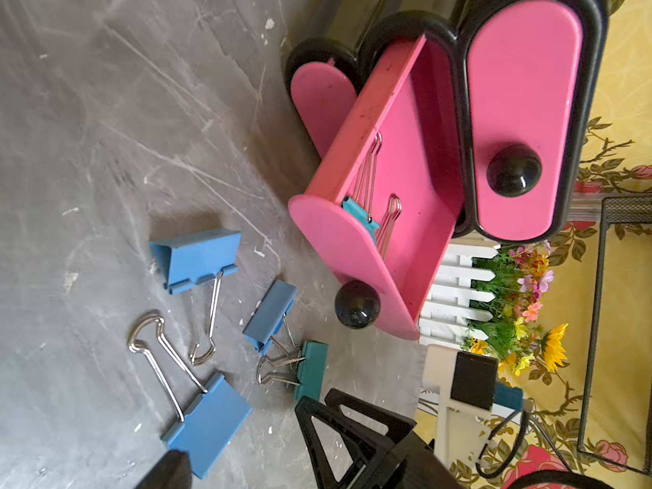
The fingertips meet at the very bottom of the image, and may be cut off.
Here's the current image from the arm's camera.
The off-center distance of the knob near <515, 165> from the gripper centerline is 14.4 centimeters right.
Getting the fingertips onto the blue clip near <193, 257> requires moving 5.5 centimeters left, 1.1 centimeters up and 11.1 centimeters forward.
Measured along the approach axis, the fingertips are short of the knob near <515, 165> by 16.7 centimeters.
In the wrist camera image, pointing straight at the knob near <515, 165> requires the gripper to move up.
